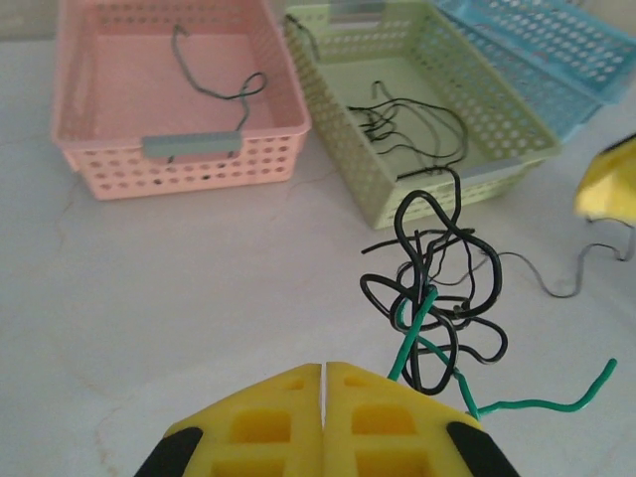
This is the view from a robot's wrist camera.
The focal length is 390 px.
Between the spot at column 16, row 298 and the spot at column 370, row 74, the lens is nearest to the spot at column 16, row 298.
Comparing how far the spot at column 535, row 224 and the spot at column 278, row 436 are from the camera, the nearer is the spot at column 278, row 436.
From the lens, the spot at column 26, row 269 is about 32 centimetres away.
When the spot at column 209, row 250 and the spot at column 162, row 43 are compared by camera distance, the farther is the spot at column 162, row 43.
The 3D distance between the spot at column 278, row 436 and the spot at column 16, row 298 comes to 33 centimetres.
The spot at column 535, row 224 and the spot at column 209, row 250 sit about 36 centimetres from each other.
